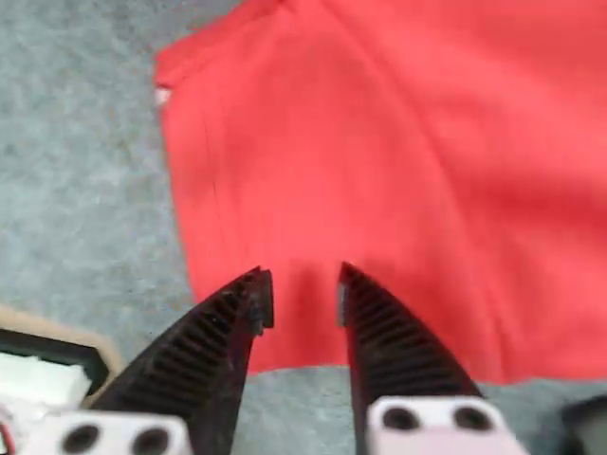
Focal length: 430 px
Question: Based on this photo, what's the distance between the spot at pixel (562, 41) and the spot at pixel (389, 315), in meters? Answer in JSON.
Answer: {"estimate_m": 0.091}

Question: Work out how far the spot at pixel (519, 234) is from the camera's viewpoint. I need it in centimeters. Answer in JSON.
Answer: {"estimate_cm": 14.3}

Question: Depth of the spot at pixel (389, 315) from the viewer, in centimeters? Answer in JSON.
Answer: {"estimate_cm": 10.7}

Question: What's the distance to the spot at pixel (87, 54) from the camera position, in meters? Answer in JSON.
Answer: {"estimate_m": 0.119}

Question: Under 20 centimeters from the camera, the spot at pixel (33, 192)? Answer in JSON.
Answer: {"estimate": true}

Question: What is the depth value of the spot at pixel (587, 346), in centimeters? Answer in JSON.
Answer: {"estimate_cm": 15.6}

